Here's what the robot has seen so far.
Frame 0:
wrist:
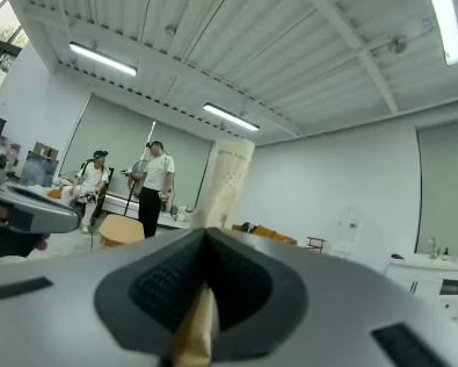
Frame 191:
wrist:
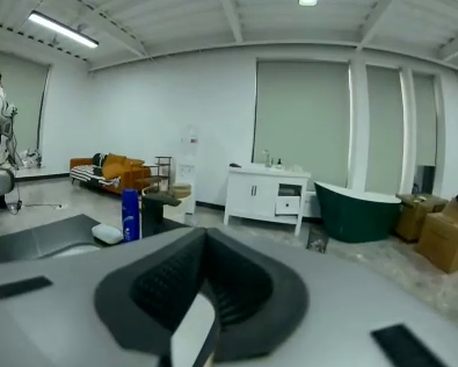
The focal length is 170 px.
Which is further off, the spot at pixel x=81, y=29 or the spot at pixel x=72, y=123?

The spot at pixel x=72, y=123

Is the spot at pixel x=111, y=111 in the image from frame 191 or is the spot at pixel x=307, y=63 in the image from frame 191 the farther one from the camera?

The spot at pixel x=111, y=111 in the image from frame 191

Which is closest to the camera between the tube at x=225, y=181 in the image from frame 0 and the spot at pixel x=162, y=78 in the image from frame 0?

The tube at x=225, y=181 in the image from frame 0

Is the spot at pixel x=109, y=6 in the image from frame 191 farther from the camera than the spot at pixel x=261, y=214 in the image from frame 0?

No

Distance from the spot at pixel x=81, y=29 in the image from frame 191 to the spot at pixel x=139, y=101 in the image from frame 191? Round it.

Approx. 1.8 meters

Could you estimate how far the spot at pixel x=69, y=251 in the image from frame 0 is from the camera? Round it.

Approx. 1.6 meters

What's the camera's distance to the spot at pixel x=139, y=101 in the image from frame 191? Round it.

Approx. 3.0 meters

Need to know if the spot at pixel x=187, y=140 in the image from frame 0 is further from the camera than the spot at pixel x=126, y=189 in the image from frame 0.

Yes

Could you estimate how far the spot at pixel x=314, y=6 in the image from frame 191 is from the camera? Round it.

Approx. 1.4 meters

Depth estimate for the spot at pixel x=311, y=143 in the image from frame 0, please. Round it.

Approx. 3.6 meters

